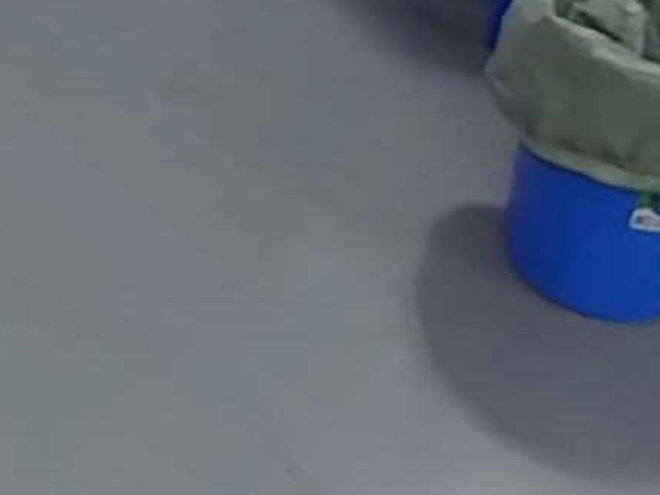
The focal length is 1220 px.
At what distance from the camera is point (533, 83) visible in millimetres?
1573

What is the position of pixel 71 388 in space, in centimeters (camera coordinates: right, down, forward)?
(-30.3, 16.5, 141.9)

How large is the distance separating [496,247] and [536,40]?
0.408m

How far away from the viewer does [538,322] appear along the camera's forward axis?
173.5 centimetres

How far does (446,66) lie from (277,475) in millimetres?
1156

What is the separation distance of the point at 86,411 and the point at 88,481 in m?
0.085

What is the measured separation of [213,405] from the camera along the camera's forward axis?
1496 millimetres

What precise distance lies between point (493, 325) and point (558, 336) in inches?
3.82

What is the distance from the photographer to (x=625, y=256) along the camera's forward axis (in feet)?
6.068

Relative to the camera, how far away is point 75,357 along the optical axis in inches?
56.50

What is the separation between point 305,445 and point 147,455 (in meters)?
0.198

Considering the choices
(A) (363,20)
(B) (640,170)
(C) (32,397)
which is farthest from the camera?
(A) (363,20)

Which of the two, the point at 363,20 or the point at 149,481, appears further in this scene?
the point at 363,20

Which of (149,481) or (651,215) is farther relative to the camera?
(651,215)

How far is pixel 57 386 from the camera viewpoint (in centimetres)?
141.0

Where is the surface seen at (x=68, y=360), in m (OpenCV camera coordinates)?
(-0.308, 0.134, 1.425)

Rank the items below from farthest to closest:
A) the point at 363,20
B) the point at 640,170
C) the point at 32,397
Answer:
the point at 363,20, the point at 640,170, the point at 32,397

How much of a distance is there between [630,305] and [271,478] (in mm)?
697

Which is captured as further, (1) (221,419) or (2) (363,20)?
(2) (363,20)

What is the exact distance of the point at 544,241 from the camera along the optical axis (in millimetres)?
1822

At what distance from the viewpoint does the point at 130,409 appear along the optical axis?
4.744 ft

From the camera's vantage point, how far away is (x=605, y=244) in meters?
1.824

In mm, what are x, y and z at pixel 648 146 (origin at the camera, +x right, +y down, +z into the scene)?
(398, -127, 1542)
